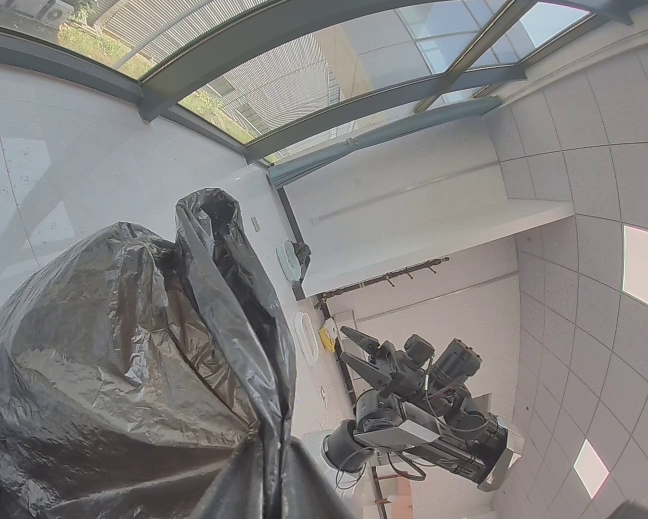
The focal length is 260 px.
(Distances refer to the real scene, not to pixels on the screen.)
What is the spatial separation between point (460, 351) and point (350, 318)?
3.058 m

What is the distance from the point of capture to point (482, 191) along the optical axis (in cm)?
286.4

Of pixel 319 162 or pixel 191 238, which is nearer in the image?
pixel 191 238

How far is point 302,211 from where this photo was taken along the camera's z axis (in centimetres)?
314.6

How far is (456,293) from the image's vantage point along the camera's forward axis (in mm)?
3188

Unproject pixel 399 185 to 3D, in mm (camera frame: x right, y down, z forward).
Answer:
(868, -845, 2971)

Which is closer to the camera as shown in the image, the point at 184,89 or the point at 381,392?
the point at 381,392

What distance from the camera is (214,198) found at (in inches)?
4.69

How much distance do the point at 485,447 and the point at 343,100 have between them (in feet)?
7.949

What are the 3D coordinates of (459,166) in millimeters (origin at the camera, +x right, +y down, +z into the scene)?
(1569, -1072, 2850)

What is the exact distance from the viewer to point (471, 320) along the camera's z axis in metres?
3.244

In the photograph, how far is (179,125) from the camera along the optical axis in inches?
46.50

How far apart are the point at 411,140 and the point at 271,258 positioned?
7.039 ft

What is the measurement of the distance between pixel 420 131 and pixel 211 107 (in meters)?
2.344

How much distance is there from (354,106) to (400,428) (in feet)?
7.942

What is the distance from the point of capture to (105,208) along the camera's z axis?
1.847 ft

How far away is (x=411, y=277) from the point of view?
10.459 ft

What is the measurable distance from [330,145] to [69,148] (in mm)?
2755

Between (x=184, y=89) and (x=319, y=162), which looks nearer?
(x=184, y=89)

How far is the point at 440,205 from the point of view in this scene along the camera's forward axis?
2.941m

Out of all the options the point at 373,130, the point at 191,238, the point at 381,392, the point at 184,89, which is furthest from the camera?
the point at 373,130

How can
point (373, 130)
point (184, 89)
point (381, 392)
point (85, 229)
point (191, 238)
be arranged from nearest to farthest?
1. point (191, 238)
2. point (381, 392)
3. point (85, 229)
4. point (184, 89)
5. point (373, 130)

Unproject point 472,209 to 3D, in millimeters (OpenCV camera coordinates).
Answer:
(1725, -601, 2903)
